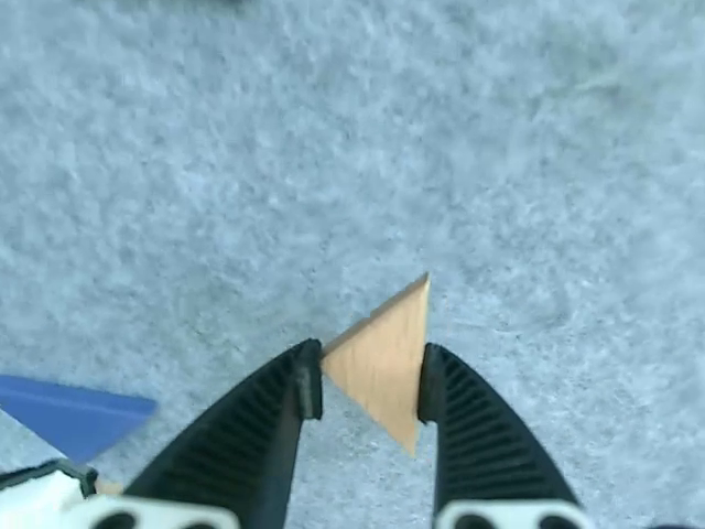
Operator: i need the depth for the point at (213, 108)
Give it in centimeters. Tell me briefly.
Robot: The camera is separated from the point at (213, 108) by 13.1cm.
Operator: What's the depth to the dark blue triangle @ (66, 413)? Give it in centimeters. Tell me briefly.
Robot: In camera coordinates, the dark blue triangle @ (66, 413) has a depth of 18.1cm.
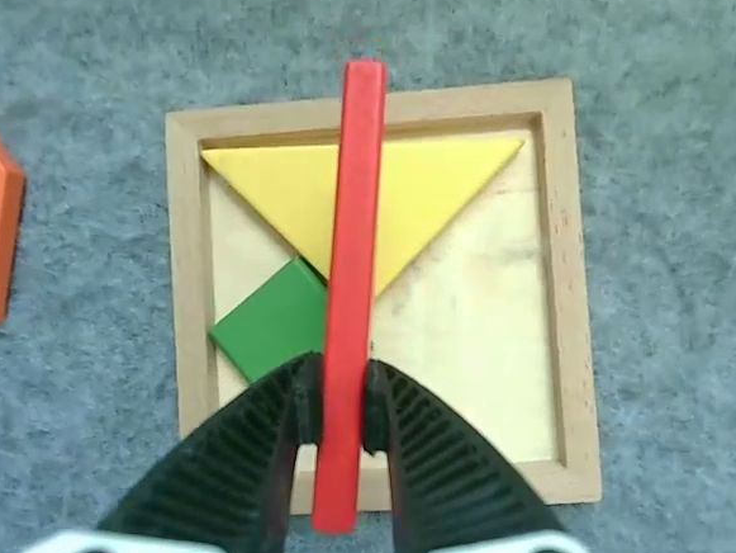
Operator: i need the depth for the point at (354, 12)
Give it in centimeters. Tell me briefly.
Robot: The camera is separated from the point at (354, 12) by 17.9cm.
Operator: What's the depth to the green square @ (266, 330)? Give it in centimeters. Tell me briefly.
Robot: In camera coordinates, the green square @ (266, 330) has a depth of 16.7cm.
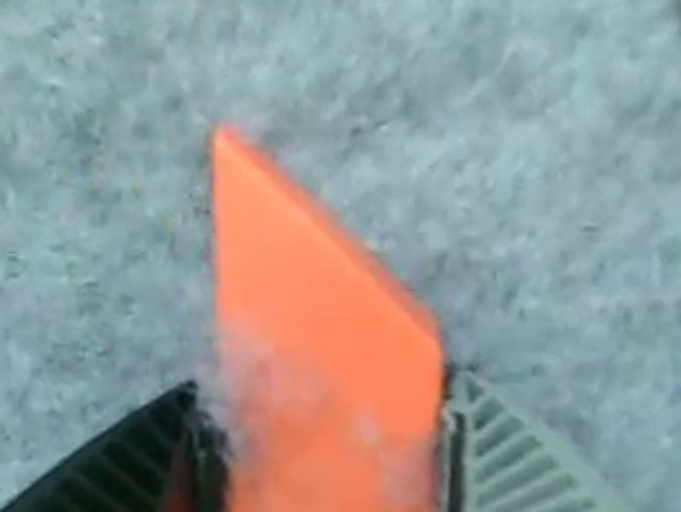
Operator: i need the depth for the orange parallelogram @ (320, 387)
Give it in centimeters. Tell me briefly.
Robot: The camera is separated from the orange parallelogram @ (320, 387) by 11.6cm.
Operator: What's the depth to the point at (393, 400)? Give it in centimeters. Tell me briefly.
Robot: In camera coordinates, the point at (393, 400) has a depth of 11.7cm.
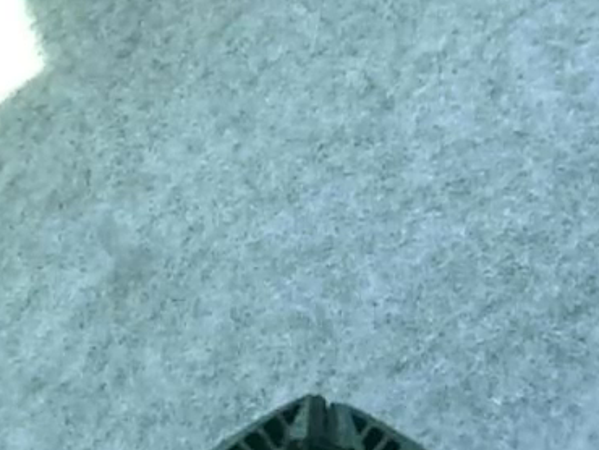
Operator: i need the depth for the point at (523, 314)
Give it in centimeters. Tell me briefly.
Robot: The camera is separated from the point at (523, 314) by 16.8cm.
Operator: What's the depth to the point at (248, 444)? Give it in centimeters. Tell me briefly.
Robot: In camera coordinates, the point at (248, 444) has a depth of 11.2cm.
